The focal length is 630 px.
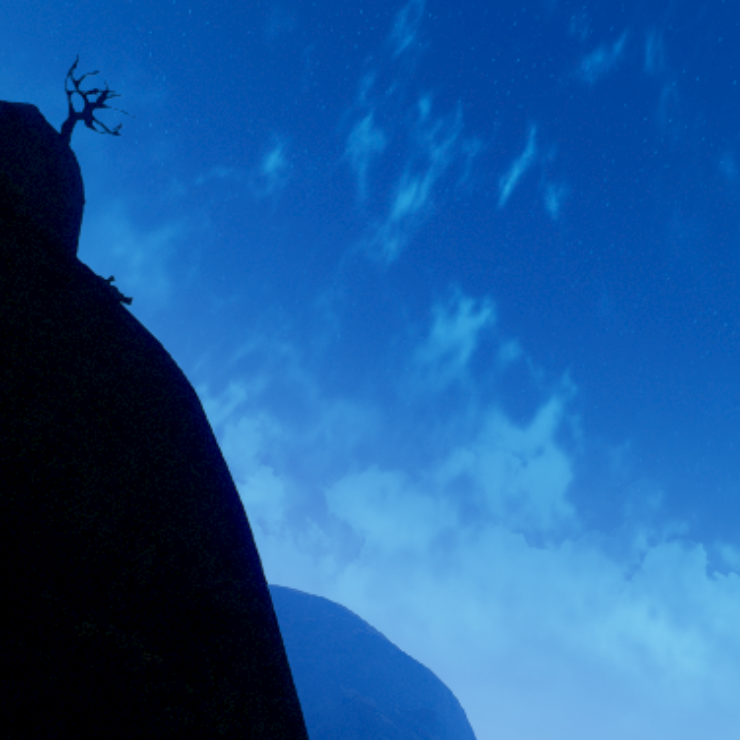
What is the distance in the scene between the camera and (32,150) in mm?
21570

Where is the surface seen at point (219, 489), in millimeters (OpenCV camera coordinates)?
(-3322, 2724, 14005)

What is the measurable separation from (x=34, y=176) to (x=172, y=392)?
36.1ft

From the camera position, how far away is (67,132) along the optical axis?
87.2 feet

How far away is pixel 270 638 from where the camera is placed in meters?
12.0

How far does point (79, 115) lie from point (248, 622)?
23.0 meters

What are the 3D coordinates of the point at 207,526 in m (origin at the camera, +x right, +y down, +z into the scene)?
(-3.35, 3.32, 13.03)

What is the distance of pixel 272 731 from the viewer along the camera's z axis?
10.1 m

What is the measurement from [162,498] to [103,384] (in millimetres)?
2710

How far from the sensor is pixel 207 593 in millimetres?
11781

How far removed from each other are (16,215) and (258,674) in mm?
10337

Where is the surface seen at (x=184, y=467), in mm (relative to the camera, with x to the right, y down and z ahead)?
(-3924, 2143, 13434)

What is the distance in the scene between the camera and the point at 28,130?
2180 cm

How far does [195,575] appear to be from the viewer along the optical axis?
12.0 m

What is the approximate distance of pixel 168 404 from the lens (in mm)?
14020

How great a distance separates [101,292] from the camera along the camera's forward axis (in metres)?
15.2
